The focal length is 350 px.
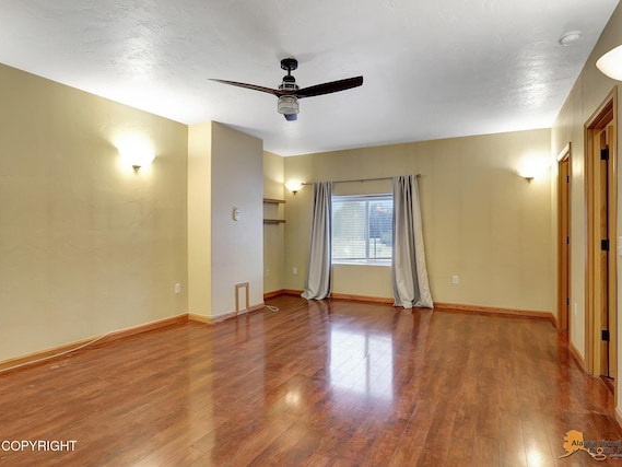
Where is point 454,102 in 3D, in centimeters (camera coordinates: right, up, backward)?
(163, 150, -406)

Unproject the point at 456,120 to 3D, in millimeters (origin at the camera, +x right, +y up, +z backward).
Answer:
(1942, 1506, -4748)

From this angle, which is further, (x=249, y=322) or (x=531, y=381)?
(x=249, y=322)

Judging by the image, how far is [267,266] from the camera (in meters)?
6.64

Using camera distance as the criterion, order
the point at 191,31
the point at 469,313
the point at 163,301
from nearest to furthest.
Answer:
the point at 191,31 → the point at 163,301 → the point at 469,313

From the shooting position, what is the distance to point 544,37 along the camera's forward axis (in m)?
2.70

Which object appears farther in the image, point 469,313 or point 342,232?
point 342,232

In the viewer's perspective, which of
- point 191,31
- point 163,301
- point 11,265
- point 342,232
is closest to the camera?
point 191,31

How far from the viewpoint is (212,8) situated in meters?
2.31

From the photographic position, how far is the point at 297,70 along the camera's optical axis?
3200 millimetres

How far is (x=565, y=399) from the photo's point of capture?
2611 millimetres

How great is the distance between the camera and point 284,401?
255 centimetres

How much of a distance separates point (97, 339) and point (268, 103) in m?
3.21

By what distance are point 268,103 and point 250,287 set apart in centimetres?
276

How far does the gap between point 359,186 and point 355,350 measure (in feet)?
11.1

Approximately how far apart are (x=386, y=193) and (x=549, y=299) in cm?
285

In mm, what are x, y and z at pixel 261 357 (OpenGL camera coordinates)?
(-487, -1220, -3489)

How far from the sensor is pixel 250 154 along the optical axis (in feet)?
17.9

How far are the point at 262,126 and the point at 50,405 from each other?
384 centimetres

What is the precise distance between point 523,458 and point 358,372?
1.39m

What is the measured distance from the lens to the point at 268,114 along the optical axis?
4.42m

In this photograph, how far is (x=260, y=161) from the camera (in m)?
5.67
